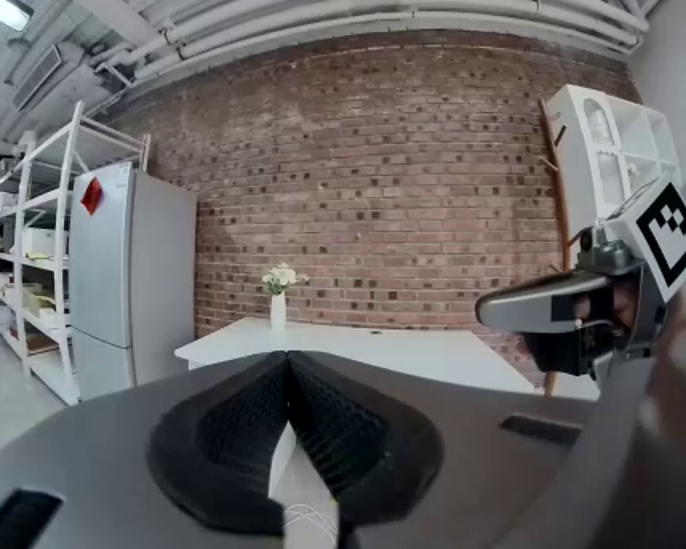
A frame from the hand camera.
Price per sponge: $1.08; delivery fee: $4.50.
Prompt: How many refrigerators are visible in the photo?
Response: One refrigerator

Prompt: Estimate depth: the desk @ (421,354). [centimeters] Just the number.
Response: 98.2

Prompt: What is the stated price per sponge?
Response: The stated price per sponge is $1.08.

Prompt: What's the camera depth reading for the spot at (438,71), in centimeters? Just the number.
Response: 115.3

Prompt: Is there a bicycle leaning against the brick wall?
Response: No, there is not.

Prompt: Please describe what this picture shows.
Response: The picture shows a wide-angle view past dark gripper jaws into a room with a brick wall, a white table holding a vase of pale flowers, a silver refrigerator, white shelving, and a second handheld device bearing a black-and-white marker at the right.

